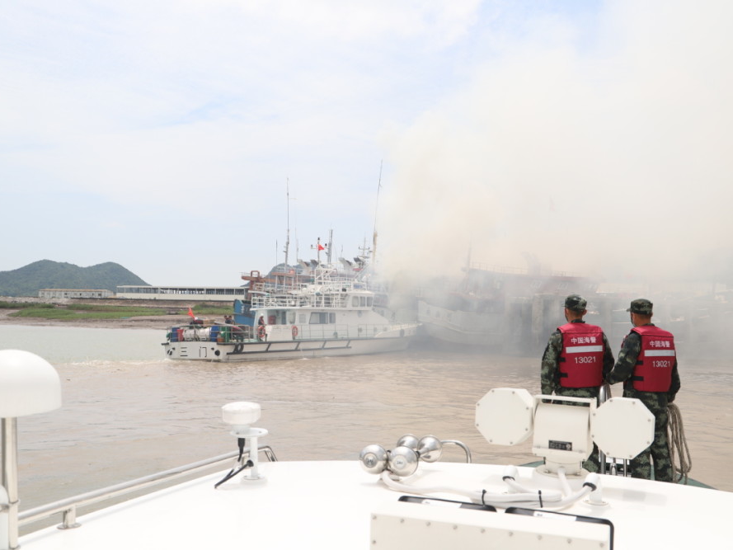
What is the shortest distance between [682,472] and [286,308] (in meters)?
24.2

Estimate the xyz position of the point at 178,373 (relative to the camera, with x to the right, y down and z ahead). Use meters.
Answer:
(-6.99, 3.65, 22.22)

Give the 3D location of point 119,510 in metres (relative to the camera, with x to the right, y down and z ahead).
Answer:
(-1.23, 1.17, 2.98)

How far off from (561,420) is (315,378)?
17.9 metres

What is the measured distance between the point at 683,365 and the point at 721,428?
69.4 feet

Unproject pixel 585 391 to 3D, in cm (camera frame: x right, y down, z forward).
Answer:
(162, 86, 442)

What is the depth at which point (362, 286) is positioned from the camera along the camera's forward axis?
111 feet

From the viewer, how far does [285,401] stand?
15.3 metres

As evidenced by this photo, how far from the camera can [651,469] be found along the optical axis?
4.80 meters

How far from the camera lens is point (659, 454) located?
171 inches

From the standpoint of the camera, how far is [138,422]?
12.3m

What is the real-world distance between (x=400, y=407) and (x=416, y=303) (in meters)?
27.6

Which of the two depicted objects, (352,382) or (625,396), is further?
(352,382)

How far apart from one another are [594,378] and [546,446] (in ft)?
4.01

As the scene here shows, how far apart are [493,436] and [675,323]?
52198 mm

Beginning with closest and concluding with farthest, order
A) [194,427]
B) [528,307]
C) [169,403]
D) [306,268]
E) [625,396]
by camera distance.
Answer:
[625,396]
[194,427]
[169,403]
[528,307]
[306,268]

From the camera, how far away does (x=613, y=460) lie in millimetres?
4444

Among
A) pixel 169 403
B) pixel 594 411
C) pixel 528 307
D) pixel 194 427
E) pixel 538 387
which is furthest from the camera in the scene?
pixel 528 307

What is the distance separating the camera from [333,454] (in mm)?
9187

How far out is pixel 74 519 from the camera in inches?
107

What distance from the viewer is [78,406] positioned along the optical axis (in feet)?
46.7

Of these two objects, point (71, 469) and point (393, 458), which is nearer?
point (393, 458)

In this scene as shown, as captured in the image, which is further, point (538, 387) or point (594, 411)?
point (538, 387)
